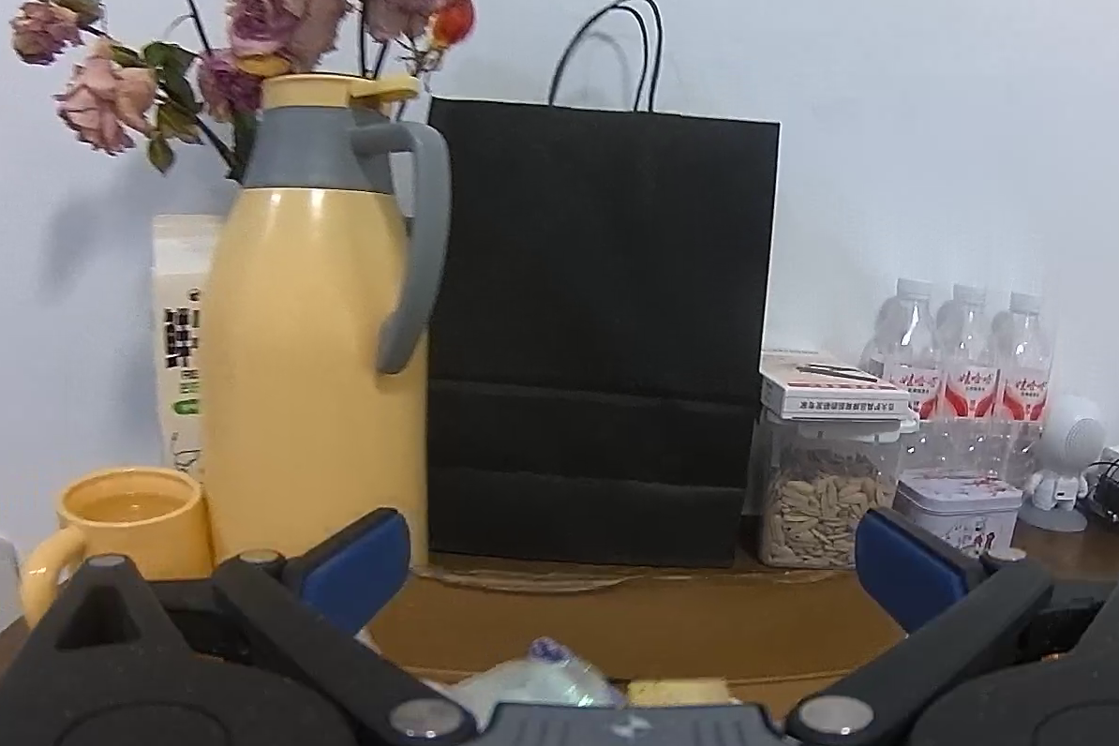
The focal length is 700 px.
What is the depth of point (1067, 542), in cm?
56.7
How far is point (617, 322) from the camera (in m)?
0.493
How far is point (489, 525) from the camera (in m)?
0.498
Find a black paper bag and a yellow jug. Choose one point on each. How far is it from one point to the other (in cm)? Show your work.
Black paper bag: pixel (599, 309), depth ≈ 49.2 cm
Yellow jug: pixel (318, 288), depth ≈ 33.1 cm
Offset in the image plane ≈ 13.7 cm
Depth offset = 49.2 − 33.1 = 16.1 cm
Straight-line distance = √(offset in the image plane² + depth offset²) = √(13.7² + 16.1²) = 21.1 cm
